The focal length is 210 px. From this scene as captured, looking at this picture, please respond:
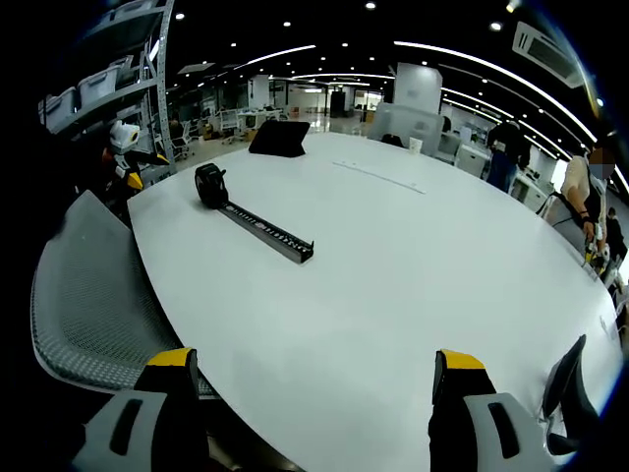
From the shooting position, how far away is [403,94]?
10.841 feet

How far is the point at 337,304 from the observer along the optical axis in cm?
22.9

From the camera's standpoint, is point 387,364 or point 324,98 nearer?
point 387,364

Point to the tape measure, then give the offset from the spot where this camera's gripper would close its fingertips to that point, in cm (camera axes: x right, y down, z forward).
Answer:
[210, 185], offset (-21.2, -18.7, 23.9)

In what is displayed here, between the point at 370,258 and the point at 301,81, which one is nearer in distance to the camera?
the point at 370,258

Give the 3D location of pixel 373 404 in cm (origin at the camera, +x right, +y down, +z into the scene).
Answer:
(5.3, 14.1, 14.5)

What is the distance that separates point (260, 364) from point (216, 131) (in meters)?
5.131

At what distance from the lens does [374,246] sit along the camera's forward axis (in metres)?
0.304

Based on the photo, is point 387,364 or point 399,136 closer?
point 387,364

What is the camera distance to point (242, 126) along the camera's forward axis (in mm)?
3704

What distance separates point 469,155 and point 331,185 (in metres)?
2.302

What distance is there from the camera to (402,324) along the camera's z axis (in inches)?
8.23

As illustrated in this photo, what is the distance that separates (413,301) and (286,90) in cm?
646.1

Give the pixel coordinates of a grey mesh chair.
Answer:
(88, 295)

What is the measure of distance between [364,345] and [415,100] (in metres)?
4.896

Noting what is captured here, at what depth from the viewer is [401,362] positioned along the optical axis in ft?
0.575

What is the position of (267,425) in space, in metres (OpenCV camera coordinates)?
(-0.041, 0.151, 0.128)

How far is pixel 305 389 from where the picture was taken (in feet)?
0.515

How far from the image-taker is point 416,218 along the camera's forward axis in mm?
368
